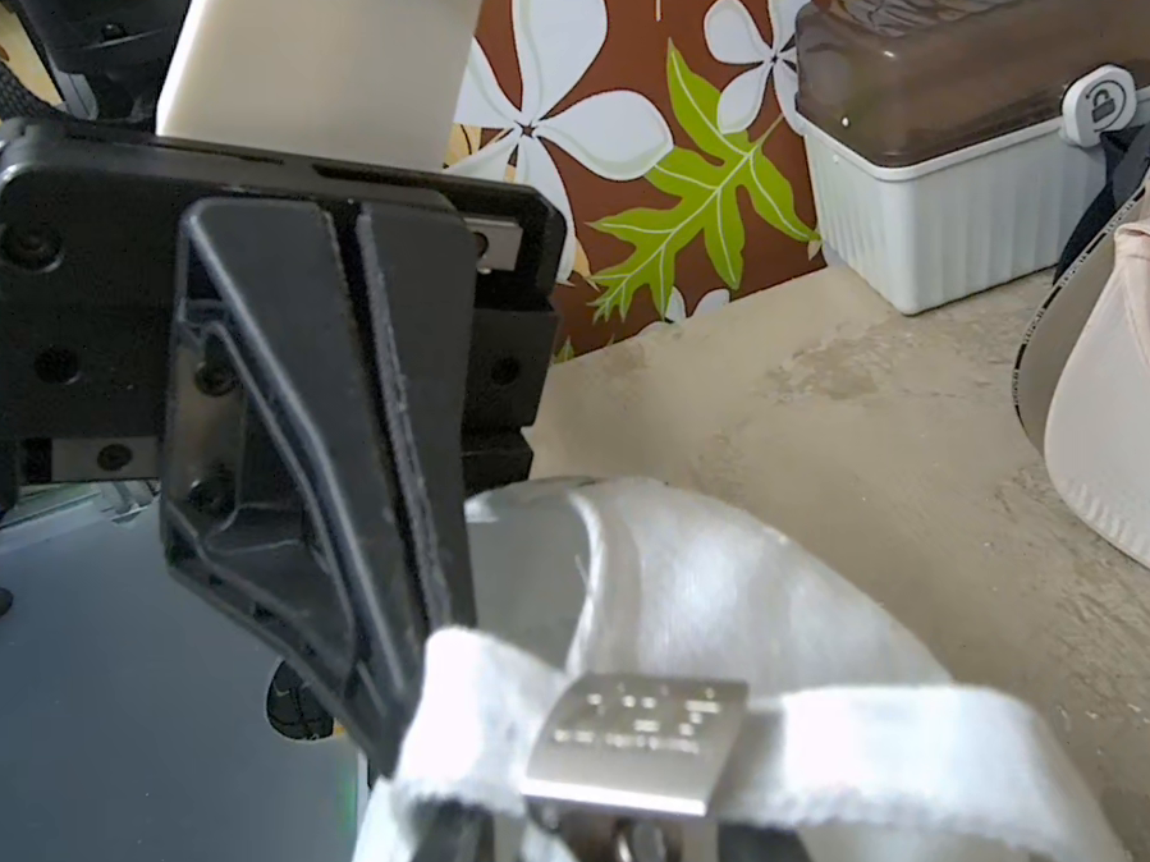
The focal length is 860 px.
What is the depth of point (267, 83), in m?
0.150
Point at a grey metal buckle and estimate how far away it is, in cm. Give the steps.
Position in the image: (641, 736)
Opposite edges: (536, 741), (733, 749)
Size in the image = sqrt((733 - 536)^2 + (749 - 741)^2) = 197 px
Physical size ≈ 1.9 cm
Distance = focal length * physical size / size in the image = 860 * 1.9 / 197 = 8.3 cm
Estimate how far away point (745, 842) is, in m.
0.081
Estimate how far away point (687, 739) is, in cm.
8.5
